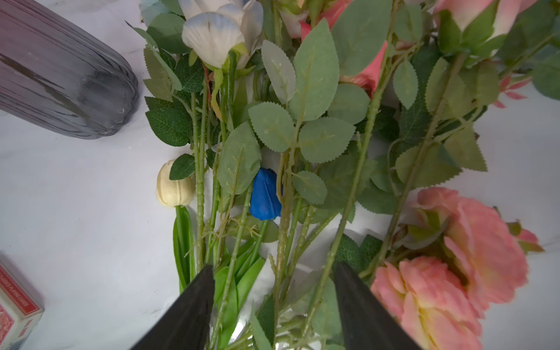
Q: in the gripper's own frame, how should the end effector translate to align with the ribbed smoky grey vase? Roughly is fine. Left: 18 cm / up: 8 cm
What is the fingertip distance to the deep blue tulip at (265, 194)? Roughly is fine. 8 cm
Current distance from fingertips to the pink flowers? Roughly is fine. 12 cm
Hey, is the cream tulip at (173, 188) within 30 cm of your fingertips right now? Yes
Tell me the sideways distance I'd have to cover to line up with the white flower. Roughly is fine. Left: 4 cm
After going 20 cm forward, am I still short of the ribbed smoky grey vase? No
